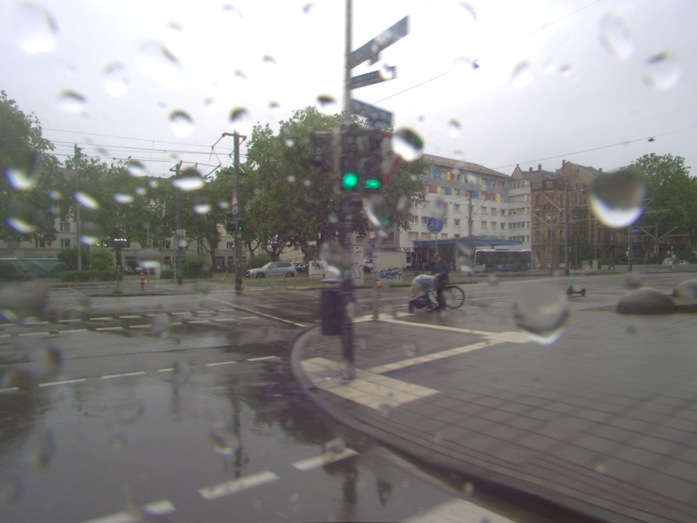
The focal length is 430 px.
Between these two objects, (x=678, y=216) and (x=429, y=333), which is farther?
(x=678, y=216)

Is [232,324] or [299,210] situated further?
[299,210]

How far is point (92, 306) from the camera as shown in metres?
14.3

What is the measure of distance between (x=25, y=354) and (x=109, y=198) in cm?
6145

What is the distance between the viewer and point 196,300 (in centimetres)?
1608

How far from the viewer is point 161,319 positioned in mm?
11303

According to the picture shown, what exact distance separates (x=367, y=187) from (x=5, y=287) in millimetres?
35661

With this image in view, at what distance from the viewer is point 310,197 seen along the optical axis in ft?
160

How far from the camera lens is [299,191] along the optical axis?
5240 centimetres

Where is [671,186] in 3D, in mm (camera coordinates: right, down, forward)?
(58132, -13008, 76779)

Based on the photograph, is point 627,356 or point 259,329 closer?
point 627,356

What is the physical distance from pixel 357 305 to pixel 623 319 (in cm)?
708

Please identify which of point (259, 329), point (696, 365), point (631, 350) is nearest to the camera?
point (696, 365)

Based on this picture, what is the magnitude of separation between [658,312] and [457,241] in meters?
59.1

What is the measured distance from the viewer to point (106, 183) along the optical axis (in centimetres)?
6792

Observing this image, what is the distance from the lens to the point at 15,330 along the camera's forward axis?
931 cm

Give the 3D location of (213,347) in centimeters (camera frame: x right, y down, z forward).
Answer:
(-255, 157, 808)

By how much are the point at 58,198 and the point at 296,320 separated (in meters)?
69.3

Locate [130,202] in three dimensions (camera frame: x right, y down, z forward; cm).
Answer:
(-3148, -826, 6231)

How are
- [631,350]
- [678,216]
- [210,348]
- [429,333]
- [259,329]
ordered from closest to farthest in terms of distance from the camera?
[631,350]
[210,348]
[429,333]
[259,329]
[678,216]

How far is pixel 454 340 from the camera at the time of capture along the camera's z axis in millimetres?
8019

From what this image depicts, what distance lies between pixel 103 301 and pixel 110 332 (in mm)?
7164

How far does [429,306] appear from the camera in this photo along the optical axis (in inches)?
489
